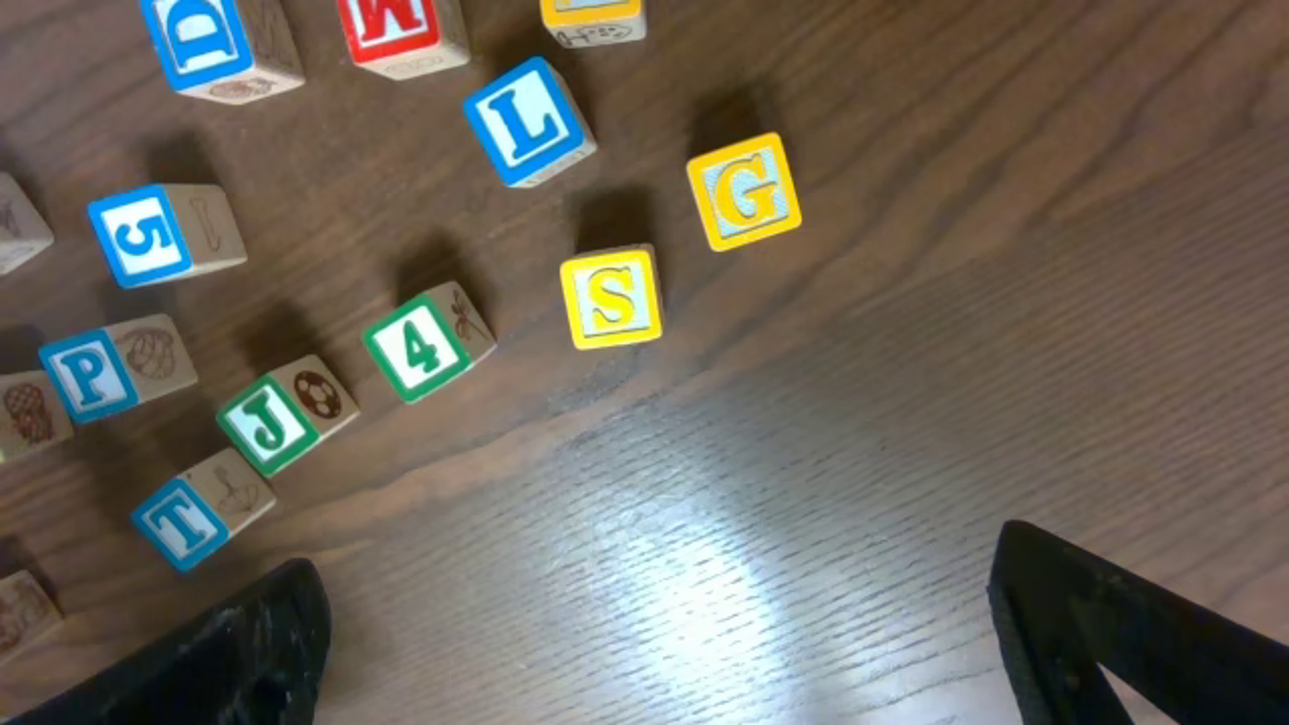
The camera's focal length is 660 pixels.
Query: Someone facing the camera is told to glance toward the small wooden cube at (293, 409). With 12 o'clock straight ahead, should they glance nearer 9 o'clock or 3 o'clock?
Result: 3 o'clock.
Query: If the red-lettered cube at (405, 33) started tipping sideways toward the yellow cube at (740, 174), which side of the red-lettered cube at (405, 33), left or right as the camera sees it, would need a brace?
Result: Right.
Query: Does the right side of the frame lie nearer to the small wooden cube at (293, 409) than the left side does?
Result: No.
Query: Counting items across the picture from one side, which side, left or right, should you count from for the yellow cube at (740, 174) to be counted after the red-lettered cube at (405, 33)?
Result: Left.
